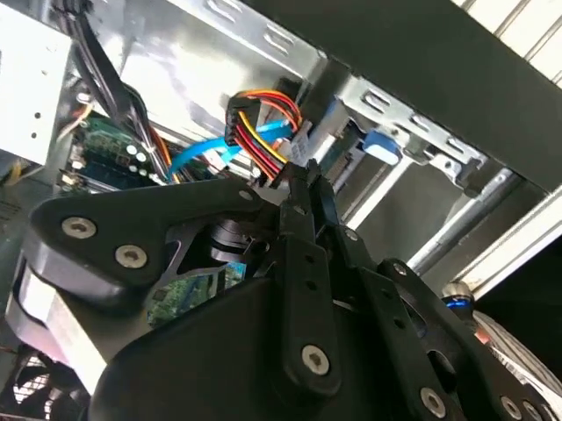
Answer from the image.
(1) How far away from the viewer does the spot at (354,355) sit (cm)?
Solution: I'd say 7.7 cm.
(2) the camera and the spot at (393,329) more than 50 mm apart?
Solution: yes
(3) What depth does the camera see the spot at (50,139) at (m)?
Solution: It's about 0.151 m away.
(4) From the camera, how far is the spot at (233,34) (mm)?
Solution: It's roughly 126 mm from the lens.
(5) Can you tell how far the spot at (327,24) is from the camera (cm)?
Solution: Depth: 12.2 cm.
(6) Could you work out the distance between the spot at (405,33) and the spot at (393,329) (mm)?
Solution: Around 103 mm, point to point.
